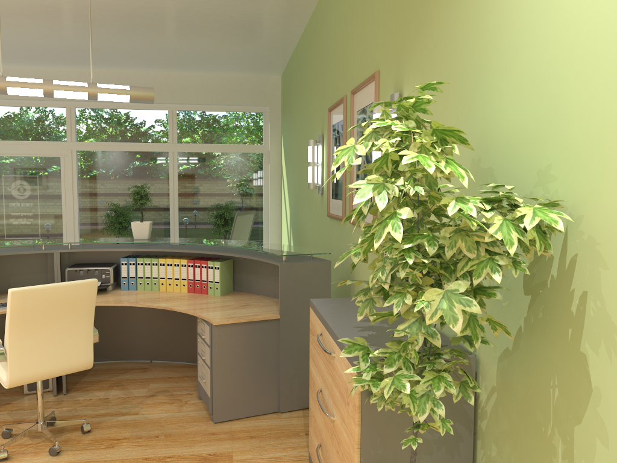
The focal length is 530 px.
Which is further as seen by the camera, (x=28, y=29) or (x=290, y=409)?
(x=28, y=29)

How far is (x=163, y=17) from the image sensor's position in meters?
6.01

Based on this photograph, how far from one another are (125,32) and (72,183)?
3308 millimetres

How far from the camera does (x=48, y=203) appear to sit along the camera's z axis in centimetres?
890

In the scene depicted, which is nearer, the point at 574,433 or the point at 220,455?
the point at 574,433

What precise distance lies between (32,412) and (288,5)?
14.5ft

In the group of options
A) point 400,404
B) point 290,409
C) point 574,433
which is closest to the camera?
point 574,433

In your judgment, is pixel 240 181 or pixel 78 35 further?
pixel 240 181

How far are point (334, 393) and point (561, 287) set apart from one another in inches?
46.5

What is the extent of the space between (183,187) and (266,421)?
6.19m

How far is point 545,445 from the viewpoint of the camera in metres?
1.61

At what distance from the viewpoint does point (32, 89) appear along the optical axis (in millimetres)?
3770

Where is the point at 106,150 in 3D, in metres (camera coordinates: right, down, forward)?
(-3.39, -1.36, 8.95)

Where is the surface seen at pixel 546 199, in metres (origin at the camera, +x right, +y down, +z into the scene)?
(0.71, -0.09, 1.59)

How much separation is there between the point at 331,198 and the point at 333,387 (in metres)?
2.69

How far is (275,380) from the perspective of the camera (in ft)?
12.4

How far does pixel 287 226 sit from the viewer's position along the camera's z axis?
8.46 m

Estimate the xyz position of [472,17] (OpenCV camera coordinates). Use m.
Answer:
(0.63, -0.83, 2.06)

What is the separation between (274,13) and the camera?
585cm

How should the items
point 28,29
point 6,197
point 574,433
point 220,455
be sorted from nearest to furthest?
point 574,433, point 220,455, point 28,29, point 6,197

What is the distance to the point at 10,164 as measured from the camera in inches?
345

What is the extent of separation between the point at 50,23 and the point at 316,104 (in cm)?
334

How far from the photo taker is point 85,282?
3.19m
